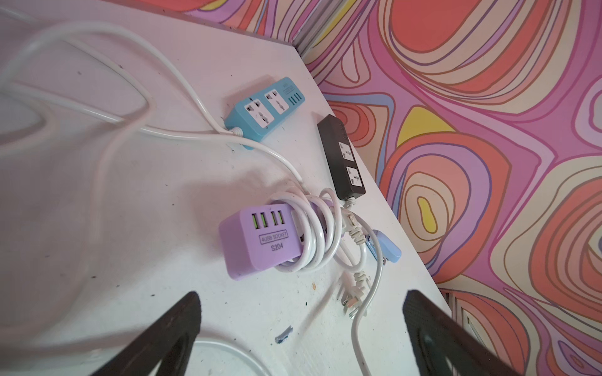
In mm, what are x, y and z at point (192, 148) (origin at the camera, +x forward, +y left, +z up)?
(227, 118, 37)

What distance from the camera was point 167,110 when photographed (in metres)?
0.227

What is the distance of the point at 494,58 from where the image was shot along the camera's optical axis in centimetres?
37.6

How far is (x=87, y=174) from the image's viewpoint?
0.161 m

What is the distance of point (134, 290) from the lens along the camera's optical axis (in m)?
0.152

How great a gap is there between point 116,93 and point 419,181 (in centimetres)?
55.9

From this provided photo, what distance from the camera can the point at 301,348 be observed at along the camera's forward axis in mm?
217

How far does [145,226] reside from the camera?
17.2 centimetres

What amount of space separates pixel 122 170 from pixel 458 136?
55.2 centimetres

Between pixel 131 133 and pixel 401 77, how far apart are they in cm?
49.7

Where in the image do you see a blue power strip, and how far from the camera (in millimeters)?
[266,107], 292 millimeters

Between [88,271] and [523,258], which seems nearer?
[88,271]

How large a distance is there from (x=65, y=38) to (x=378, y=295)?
466 mm

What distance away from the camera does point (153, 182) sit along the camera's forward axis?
18.9 cm

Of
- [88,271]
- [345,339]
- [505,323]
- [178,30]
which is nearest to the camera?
[88,271]

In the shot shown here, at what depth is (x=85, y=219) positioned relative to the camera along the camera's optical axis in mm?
150

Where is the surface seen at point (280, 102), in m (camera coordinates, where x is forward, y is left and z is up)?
(0.319, 0.033, 0.117)
